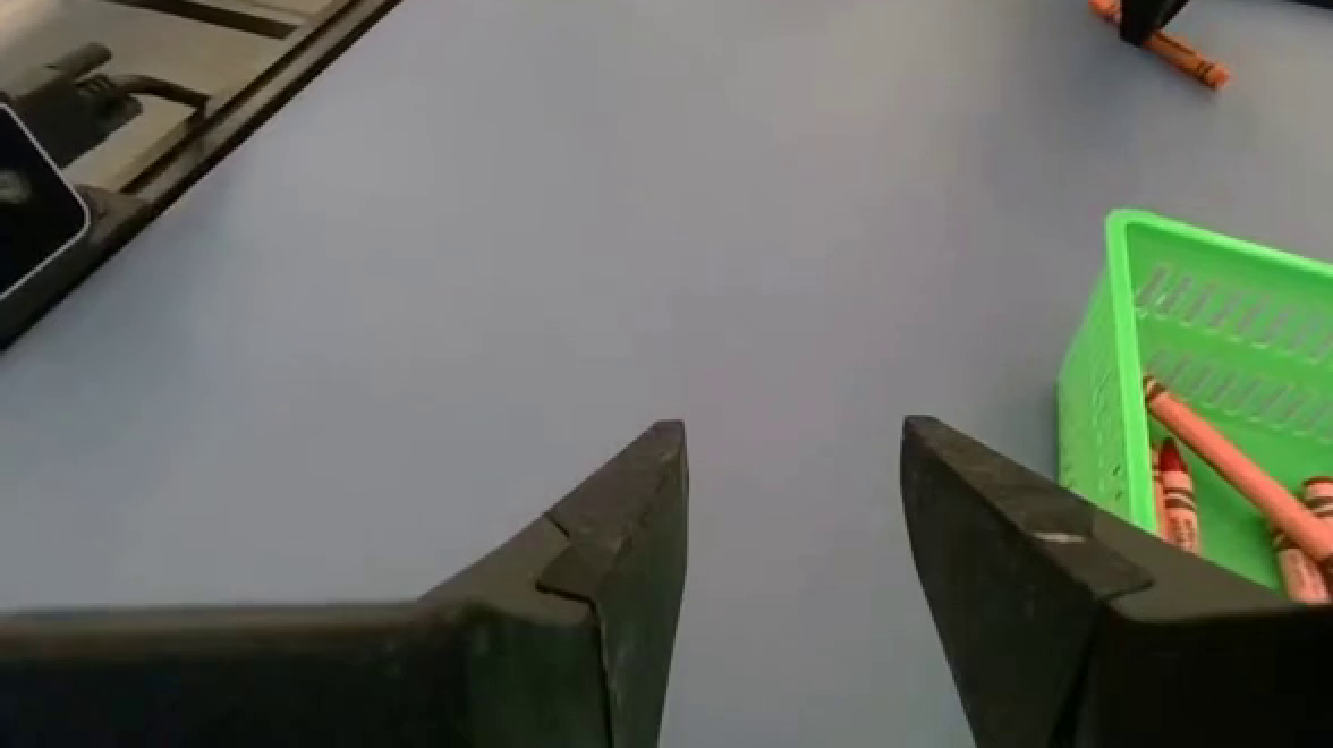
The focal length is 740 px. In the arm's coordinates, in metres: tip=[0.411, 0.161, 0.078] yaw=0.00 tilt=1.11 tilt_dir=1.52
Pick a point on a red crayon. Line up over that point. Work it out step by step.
Red crayon: at (1182, 508)
Going straight down, the gripper lands at: (733, 661)
Error right in the picture ≈ 0.119 m
Error up in the picture ≈ 0.040 m
Picture right, in the arm's axes = (cos(yaw), sin(yaw)) = (cos(0.00), sin(0.00)) = (1.000, 0.000)
Picture up, in the arm's axes = (-sin(yaw), cos(yaw)) = (0.000, 1.000)
Move = error right * picture right + error up * picture up = 0.119 * (1.000, 0.000) + 0.040 * (0.000, 1.000) = (0.119, 0.040) m
Goal = tip + move = (0.411, 0.161) + (0.119, 0.040) = (0.530, 0.201) m
Length of the move = sqrt(0.119^2 + 0.040^2) = 0.126 m
Lined up before moving (within 0.02 m)? 0.126 >= 0.02, so no
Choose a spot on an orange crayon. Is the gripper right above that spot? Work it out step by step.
Orange crayon: at (1331, 551)
Going straight down, the gripper lands at: (733, 661)
Error right in the picture ≈ 0.151 m
Error up in the picture ≈ 0.026 m
Picture right, in the arm's axes = (cos(yaw), sin(yaw)) = (cos(0.00), sin(0.00)) = (1.000, 0.000)
Picture up, in the arm's axes = (-sin(yaw), cos(yaw)) = (0.000, 1.000)
Move = error right * picture right + error up * picture up = 0.151 * (1.000, 0.000) + 0.026 * (0.000, 1.000) = (0.151, 0.026) m
Goal = tip + move = (0.411, 0.161) + (0.151, 0.026) = (0.562, 0.187) m
Length of the move = sqrt(0.151^2 + 0.026^2) = 0.153 m
Lined up (within 0.02 m)? 0.153 >= 0.02, so no
